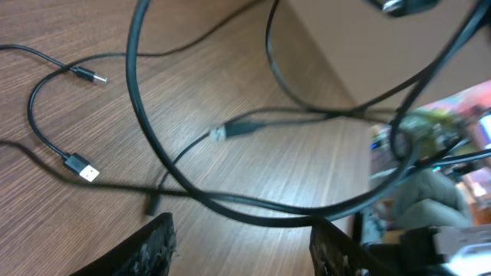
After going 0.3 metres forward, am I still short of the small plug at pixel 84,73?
no
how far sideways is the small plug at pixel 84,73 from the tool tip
left: 6.9 inches
